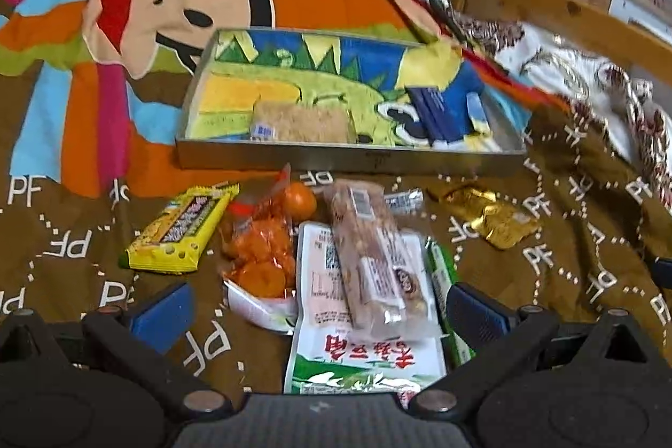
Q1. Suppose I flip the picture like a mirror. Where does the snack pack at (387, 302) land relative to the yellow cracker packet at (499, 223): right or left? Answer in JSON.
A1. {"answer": "right"}

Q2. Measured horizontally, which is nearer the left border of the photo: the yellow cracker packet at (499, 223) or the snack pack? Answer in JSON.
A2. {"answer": "the snack pack"}

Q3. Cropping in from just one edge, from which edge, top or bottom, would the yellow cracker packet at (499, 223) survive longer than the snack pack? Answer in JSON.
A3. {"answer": "bottom"}

